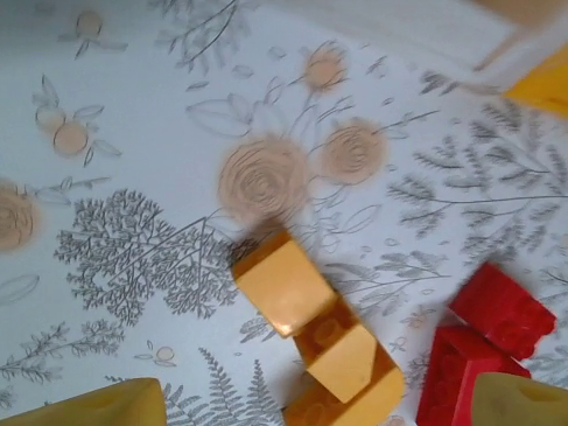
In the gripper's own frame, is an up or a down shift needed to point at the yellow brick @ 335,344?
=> Down.
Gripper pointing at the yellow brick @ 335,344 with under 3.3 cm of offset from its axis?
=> no
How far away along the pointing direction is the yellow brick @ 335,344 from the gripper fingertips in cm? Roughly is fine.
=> Approximately 9 cm.
